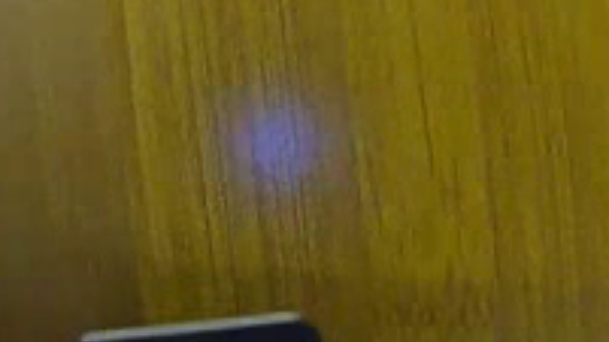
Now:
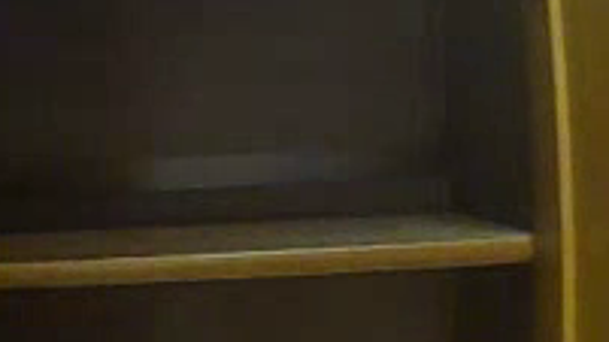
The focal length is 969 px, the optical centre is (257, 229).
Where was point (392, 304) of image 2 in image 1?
hidden
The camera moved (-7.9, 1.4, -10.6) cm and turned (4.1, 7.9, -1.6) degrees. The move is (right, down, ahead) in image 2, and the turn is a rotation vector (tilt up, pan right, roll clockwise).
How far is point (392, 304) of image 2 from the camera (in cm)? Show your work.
Match in image 1: hidden, so can't triangulate
Estimated depth ≈ 82.7 cm
